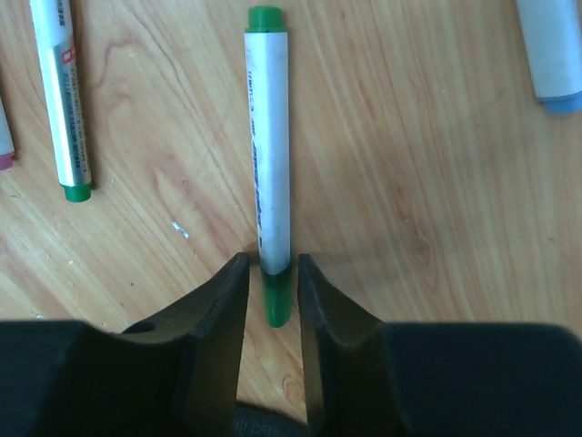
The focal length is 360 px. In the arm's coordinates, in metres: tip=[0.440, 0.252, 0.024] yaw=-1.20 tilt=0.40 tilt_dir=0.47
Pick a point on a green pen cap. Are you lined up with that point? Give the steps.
Green pen cap: pixel (79, 193)
Going straight down, the gripper lands at: (273, 262)
Error right in the image ≈ -0.072 m
Error up in the image ≈ 0.032 m
Image right, in the arm's axes = (cos(yaw), sin(yaw)) = (cos(-1.20), sin(-1.20)) = (0.362, -0.932)
Image up, in the arm's axes = (-sin(yaw), cos(yaw)) = (0.932, 0.362)
Move = error right × image right + error up × image up = -0.072 × (0.362, -0.932) + 0.032 × (0.932, 0.362) = (0.004, 0.079) m
Target = tip + move = (0.440, 0.252) + (0.004, 0.079) = (0.444, 0.331) m
Length of the move = √(0.004² + 0.079²) = 0.079 m
Lined up (within 0.02 m)? 0.079 ≥ 0.02, so no
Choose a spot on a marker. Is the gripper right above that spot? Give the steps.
Marker: pixel (51, 14)
Going straight down, the gripper lands at: (273, 262)
Error right in the image ≈ -0.063 m
Error up in the image ≈ 0.091 m
Image right, in the arm's axes = (cos(yaw), sin(yaw)) = (cos(-1.20), sin(-1.20)) = (0.362, -0.932)
Image up, in the arm's axes = (-sin(yaw), cos(yaw)) = (0.932, 0.362)
Move = error right × image right + error up × image up = -0.063 × (0.362, -0.932) + 0.091 × (0.932, 0.362) = (0.062, 0.092) m
Target = tip + move = (0.440, 0.252) + (0.062, 0.092) = (0.502, 0.344) m
Length of the move = √(0.062² + 0.092²) = 0.111 m
Lined up (within 0.02 m)? 0.111 ≥ 0.02, so no
